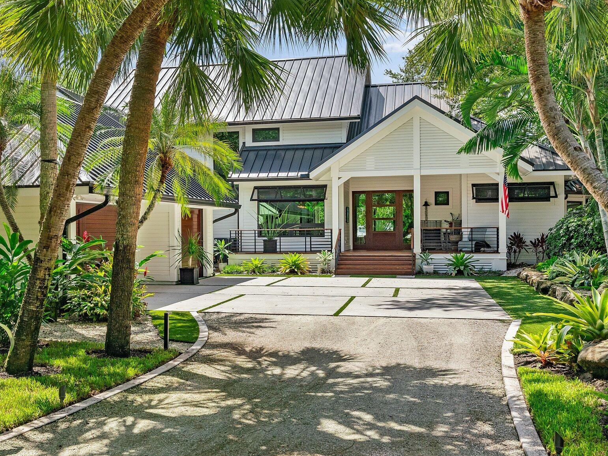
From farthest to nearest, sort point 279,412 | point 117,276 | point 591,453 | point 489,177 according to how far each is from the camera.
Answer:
point 489,177 > point 117,276 > point 279,412 > point 591,453

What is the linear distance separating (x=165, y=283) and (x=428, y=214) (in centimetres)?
1190

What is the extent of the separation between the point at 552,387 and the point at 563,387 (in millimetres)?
104

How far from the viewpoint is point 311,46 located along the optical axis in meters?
7.87

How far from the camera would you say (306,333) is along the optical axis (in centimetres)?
934

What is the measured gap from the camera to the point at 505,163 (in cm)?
1663

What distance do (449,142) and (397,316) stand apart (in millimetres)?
11793

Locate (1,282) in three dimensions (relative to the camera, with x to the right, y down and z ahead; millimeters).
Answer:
(-4014, 725, 7348)

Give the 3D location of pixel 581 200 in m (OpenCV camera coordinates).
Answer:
(11.45, -1.11, 24.28)

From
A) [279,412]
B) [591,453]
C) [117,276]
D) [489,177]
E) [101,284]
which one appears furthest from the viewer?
[489,177]

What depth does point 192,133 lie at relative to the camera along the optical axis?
1170 cm

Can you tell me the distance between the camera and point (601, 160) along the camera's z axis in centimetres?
1253

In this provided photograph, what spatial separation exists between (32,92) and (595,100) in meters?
11.3

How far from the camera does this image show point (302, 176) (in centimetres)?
2292

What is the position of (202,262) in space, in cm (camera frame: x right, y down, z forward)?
(-355, 120, 1982)

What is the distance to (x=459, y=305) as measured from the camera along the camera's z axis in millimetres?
12225

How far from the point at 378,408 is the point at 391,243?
19.6 meters

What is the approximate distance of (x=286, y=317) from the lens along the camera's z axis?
1084 centimetres

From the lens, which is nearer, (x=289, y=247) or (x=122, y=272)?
(x=122, y=272)

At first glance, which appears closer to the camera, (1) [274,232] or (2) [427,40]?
(2) [427,40]

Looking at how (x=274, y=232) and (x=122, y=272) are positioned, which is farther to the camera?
(x=274, y=232)

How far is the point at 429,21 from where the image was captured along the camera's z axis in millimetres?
6897

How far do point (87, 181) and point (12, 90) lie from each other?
2.38 m
